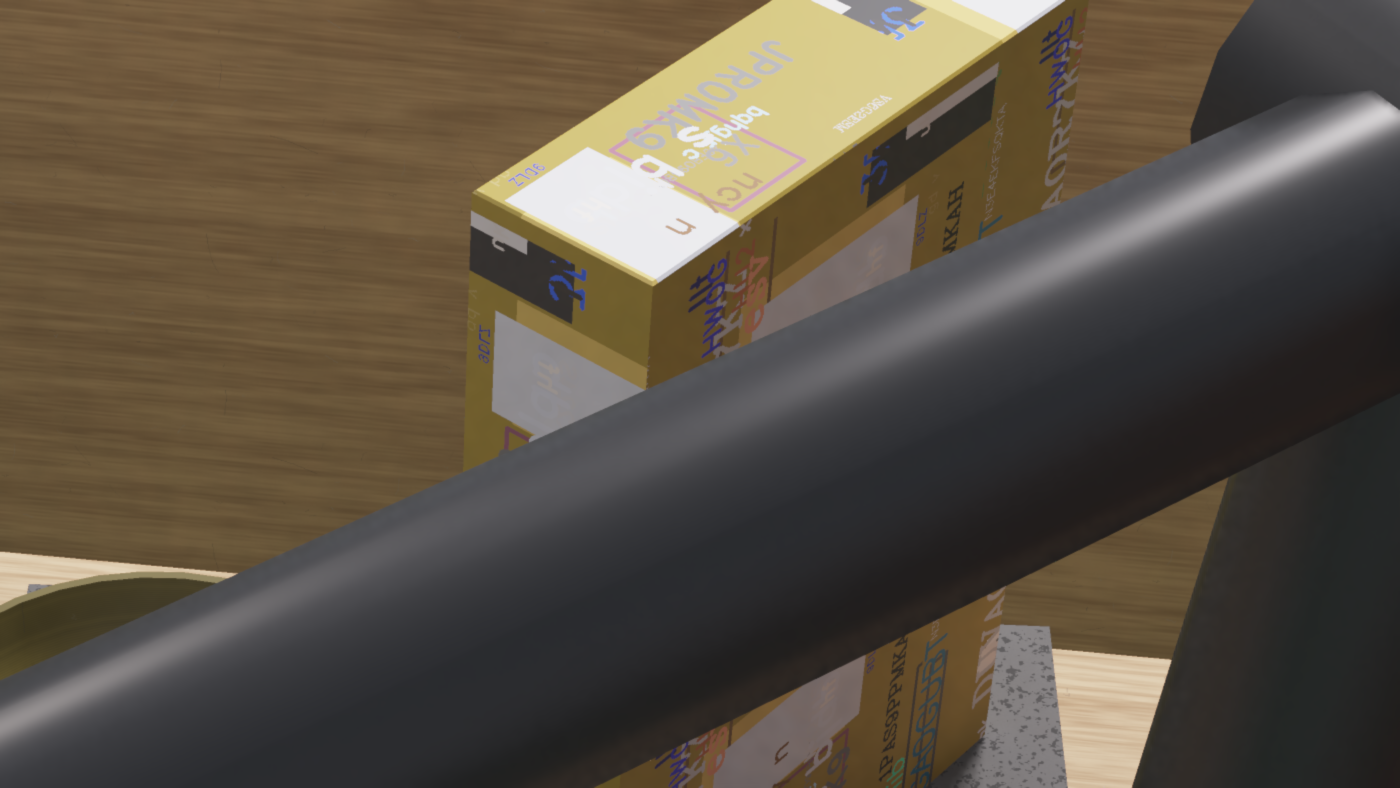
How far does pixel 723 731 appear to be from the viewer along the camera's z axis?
1118 mm

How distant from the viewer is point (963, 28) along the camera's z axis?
107.8cm

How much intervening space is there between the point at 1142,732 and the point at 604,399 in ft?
1.115

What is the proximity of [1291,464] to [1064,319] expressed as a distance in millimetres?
94

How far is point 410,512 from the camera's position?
2.092 feet

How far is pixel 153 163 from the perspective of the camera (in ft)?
5.445

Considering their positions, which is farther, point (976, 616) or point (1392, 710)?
point (976, 616)

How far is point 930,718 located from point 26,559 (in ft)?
1.019

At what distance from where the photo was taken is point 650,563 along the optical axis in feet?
2.070

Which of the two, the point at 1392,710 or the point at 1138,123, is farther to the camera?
the point at 1138,123

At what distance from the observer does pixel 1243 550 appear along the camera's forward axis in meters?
0.756

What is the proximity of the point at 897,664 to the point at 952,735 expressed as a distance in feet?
0.221

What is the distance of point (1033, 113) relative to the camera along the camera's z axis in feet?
3.637

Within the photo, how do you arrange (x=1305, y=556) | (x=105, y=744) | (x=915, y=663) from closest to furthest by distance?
(x=105, y=744) < (x=1305, y=556) < (x=915, y=663)

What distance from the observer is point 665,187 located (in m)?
1.009

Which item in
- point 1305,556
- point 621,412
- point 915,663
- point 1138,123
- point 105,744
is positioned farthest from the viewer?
point 1138,123

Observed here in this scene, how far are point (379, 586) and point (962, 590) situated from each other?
0.338 ft

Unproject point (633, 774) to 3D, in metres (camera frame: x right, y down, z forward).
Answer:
(-0.018, 0.104, 1.084)

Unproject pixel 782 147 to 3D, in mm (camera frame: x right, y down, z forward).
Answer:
(21, -64, 1027)

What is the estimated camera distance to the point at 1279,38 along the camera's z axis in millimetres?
717

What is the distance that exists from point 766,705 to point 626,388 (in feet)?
0.541

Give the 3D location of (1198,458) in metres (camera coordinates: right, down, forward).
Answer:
(0.085, 0.011, 0.676)
